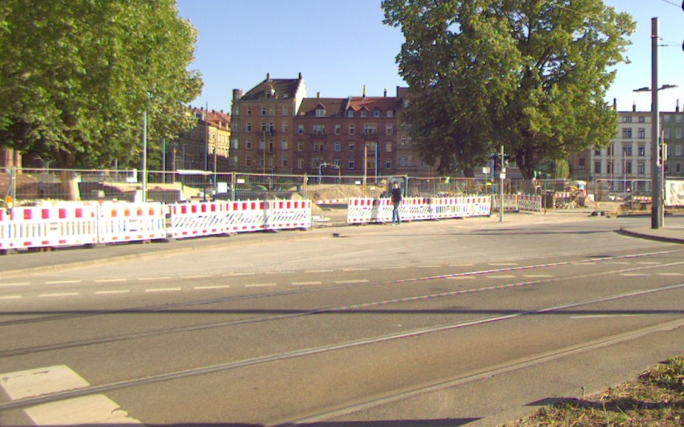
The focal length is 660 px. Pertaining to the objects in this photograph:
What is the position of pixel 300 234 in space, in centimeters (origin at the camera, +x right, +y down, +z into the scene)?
(-125, 62, 2136)

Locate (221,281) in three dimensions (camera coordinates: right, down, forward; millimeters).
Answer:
(-1751, 957, 10179)

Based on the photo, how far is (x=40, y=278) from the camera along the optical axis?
36.5ft

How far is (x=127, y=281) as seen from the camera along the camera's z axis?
1052 centimetres

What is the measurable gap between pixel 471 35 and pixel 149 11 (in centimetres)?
2446

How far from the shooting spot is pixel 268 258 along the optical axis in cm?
1330

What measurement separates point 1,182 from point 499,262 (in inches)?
2278

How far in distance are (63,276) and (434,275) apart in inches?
241

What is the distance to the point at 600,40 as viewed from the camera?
184 ft

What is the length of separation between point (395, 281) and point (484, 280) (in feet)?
4.53

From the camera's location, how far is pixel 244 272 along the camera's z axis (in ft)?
37.6

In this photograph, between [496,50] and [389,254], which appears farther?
[496,50]

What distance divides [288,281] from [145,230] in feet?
35.6

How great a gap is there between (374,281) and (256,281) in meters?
1.80

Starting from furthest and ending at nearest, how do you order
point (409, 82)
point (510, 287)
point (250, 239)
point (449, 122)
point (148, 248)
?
point (409, 82)
point (449, 122)
point (250, 239)
point (148, 248)
point (510, 287)

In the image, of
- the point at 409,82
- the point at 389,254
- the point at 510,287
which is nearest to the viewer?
the point at 510,287

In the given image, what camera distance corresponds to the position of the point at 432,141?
53851 millimetres

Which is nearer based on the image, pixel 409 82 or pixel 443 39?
pixel 443 39

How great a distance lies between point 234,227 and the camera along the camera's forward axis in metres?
22.8

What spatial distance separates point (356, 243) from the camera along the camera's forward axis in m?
16.8

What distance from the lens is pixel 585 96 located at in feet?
182

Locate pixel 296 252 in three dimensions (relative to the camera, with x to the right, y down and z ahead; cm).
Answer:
(-96, 80, 1484)

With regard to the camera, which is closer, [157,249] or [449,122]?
[157,249]
